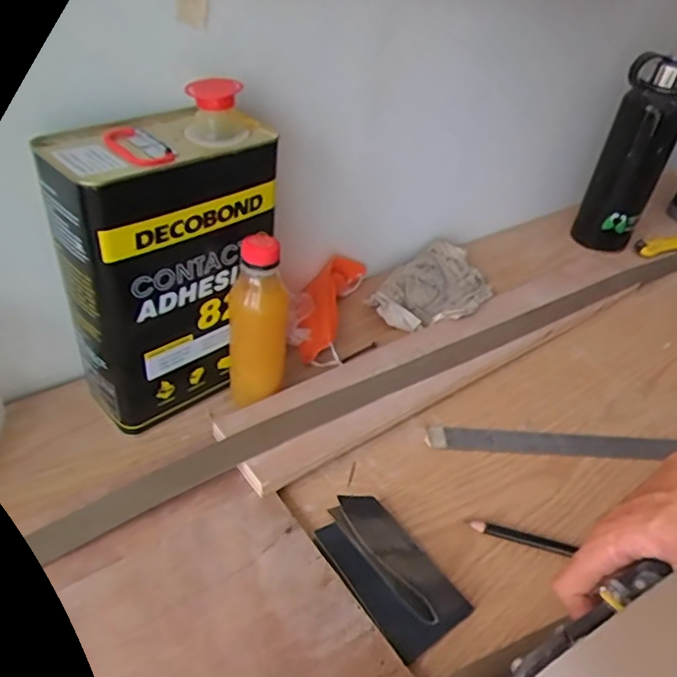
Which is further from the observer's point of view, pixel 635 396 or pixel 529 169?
pixel 529 169

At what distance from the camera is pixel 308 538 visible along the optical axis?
1.450 feet

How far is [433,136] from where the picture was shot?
0.697m

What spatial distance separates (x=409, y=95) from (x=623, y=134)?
1.208 feet

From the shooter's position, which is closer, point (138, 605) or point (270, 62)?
point (138, 605)

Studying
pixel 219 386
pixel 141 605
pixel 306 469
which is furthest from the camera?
pixel 219 386

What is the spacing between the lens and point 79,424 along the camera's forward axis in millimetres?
521

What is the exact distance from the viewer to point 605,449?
55.3 cm

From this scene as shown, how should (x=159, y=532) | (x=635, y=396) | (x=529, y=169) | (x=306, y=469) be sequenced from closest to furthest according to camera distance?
(x=159, y=532)
(x=306, y=469)
(x=635, y=396)
(x=529, y=169)

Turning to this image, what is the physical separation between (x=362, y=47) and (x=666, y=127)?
1.562ft

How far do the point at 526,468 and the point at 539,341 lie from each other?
0.186 m

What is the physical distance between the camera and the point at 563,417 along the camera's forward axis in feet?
1.911

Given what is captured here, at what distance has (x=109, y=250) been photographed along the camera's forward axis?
0.387m

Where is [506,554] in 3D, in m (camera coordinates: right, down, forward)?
(0.136, 0.175, 0.459)

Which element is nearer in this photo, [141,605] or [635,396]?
[141,605]

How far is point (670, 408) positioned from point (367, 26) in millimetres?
500

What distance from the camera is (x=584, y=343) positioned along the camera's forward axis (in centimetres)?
69.3

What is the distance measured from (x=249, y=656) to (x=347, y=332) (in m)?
0.367

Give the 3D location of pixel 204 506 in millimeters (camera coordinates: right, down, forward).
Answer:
(-107, 134, 453)

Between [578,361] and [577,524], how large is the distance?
0.232 metres

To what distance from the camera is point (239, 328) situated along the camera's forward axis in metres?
0.501

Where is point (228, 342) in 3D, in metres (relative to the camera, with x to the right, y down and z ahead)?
(-0.101, 0.004, 0.524)

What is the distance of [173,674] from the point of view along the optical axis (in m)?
0.357
